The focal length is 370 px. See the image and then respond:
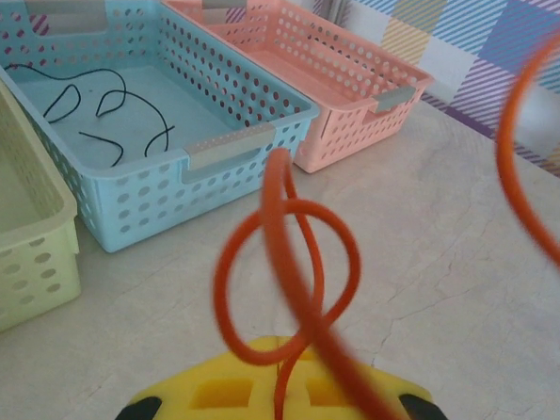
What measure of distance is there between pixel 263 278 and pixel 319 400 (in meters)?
0.22

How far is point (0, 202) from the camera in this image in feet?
0.92

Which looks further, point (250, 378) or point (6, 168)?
point (6, 168)

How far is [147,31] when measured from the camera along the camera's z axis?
459 mm

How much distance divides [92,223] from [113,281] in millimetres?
43

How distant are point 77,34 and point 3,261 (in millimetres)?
333

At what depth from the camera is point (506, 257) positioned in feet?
1.20

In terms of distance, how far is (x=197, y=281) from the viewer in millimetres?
272

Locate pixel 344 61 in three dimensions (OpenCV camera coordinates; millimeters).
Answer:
(92, -213, 534)

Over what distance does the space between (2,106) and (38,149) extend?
0.08 m

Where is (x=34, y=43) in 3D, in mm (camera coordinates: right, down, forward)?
(-258, -175, 384)

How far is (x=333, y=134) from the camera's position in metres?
0.36

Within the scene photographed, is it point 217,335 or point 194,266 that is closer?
point 217,335

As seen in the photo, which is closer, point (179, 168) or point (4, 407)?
point (4, 407)

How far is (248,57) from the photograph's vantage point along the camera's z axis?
37.4 cm

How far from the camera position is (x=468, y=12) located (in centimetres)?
59.2

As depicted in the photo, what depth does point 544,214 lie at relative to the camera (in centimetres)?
44.1
